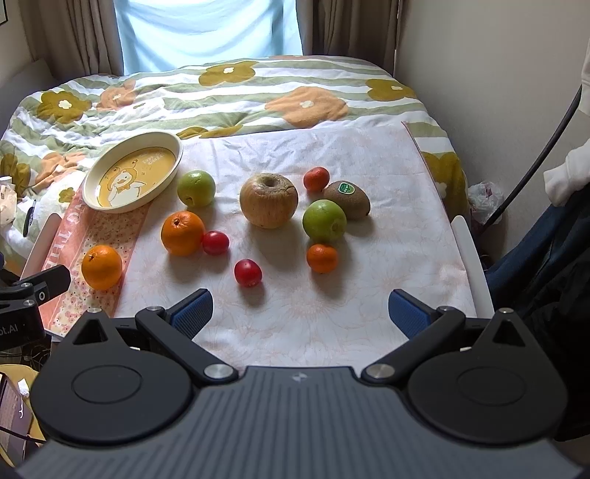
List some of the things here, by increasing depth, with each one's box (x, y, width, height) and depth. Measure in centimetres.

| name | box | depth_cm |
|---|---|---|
| orange fruit | [81, 245, 41, 45] | 27.4 |
| red tomato | [234, 259, 29, 28] | 29.8 |
| orange fruit | [306, 244, 32, 29] | 30.6 |
| orange fruit | [161, 211, 44, 45] | 31.1 |
| large brown apple | [240, 173, 58, 56] | 31.6 |
| green fruit | [302, 199, 45, 43] | 31.9 |
| red tomato | [202, 230, 28, 25] | 32.3 |
| green fruit | [177, 170, 39, 37] | 35.1 |
| brown kiwi | [324, 181, 47, 39] | 35.2 |
| orange fruit | [303, 167, 27, 25] | 38.3 |
| yellow white plate | [82, 132, 101, 81] | 42.6 |
| white plastic bag | [468, 182, 36, 43] | 76.5 |
| floral blanket | [0, 56, 468, 217] | 104.7 |
| brown curtain | [296, 0, 103, 73] | 122.7 |

